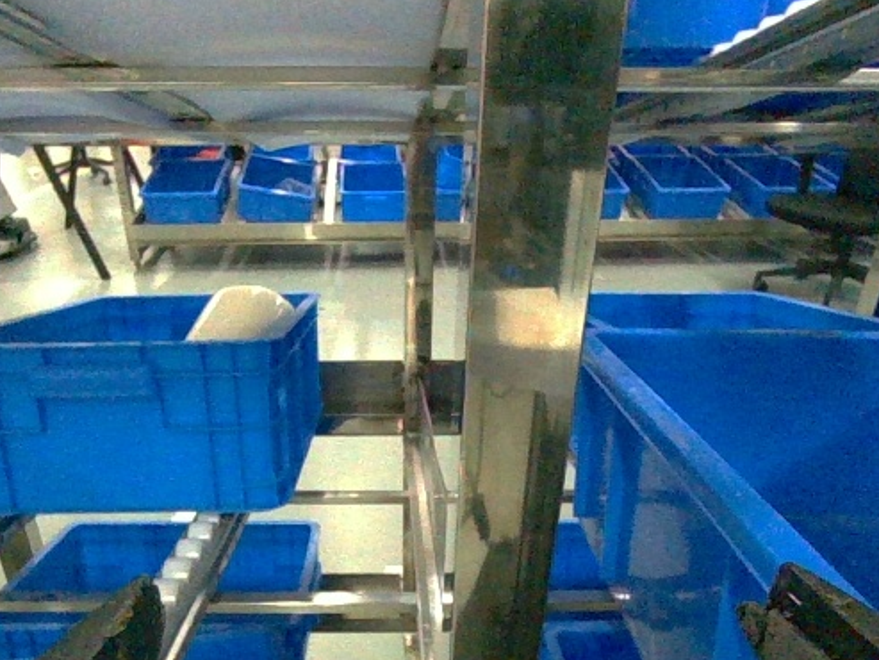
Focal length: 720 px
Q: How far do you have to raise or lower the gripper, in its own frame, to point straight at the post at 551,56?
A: Up: 0.061 meters.
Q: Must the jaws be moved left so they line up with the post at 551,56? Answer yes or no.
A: No.
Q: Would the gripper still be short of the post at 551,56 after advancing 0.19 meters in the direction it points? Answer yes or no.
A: No.
